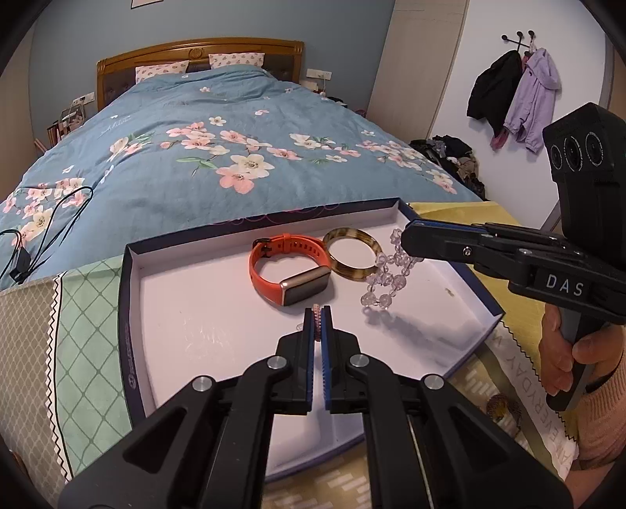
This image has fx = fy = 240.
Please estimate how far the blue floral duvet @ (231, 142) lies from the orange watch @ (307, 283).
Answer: 517 millimetres
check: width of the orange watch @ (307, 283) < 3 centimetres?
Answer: no
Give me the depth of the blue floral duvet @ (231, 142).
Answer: 540 millimetres
